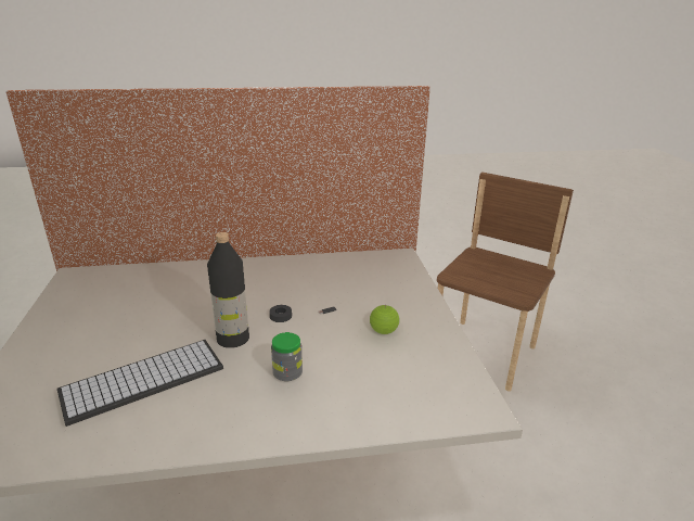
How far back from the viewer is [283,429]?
3.651 feet

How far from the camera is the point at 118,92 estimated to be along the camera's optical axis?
1516 mm

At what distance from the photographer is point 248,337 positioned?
54.99 inches

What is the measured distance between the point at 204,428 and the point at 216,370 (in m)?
0.185

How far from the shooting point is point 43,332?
1.411 metres

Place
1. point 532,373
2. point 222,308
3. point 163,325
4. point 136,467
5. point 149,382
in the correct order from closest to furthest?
point 136,467
point 149,382
point 222,308
point 163,325
point 532,373

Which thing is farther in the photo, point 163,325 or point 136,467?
point 163,325

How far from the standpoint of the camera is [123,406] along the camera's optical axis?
45.93 inches

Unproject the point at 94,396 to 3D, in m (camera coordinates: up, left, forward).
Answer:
(-0.311, 0.576, 1.170)

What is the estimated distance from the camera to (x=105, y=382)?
1214 mm

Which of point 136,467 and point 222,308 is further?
point 222,308

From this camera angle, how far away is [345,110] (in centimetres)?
164.0

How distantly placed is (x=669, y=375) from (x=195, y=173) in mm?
2332

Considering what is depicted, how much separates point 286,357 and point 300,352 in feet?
0.134

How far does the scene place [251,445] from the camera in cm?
107.2

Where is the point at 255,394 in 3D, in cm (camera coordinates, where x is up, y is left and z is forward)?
(-31.6, 21.6, 120.7)

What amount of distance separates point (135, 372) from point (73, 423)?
175 mm
